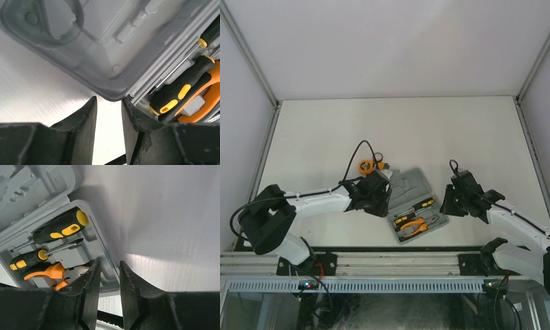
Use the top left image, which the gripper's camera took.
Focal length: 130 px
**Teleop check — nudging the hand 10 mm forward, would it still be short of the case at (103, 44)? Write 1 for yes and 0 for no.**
1

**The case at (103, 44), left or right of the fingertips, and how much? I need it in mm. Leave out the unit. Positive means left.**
5

